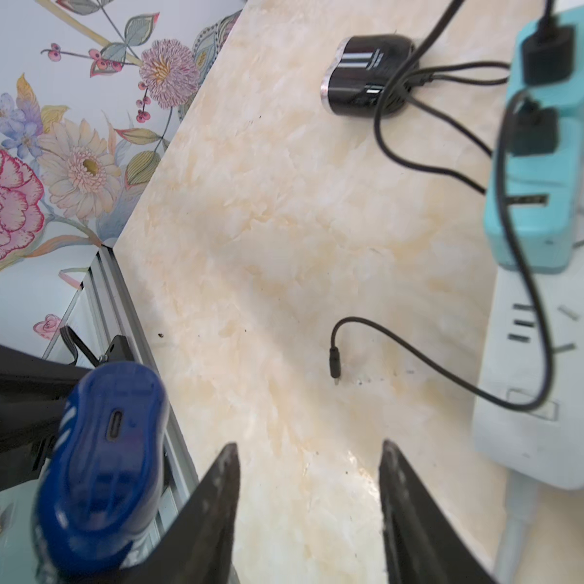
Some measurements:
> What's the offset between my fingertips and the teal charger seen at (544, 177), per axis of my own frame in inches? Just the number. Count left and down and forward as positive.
(-3.2, -2.7, 2.1)
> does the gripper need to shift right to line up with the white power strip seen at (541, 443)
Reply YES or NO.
YES
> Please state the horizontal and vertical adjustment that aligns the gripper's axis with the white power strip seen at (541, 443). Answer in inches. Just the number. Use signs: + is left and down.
(-3.5, 0.8)
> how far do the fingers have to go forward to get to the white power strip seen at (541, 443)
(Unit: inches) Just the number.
1.0
